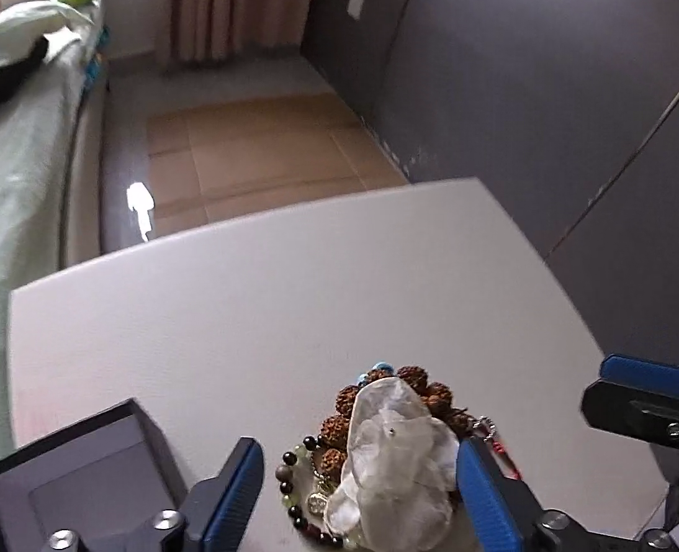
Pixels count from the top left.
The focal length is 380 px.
Out of the tabletop seen at [292, 297] and the open black box seen at [76, 488], which one is the farther away? The tabletop
Out of the spot at pixel [410, 546] and the spot at pixel [484, 255], which one is the farther away? The spot at pixel [484, 255]
Out of the spot at pixel [288, 518] and the spot at pixel [449, 370], which one is the farther away? The spot at pixel [449, 370]
Out of the spot at pixel [295, 538] and the spot at pixel [52, 331], which one is the farther away? The spot at pixel [52, 331]
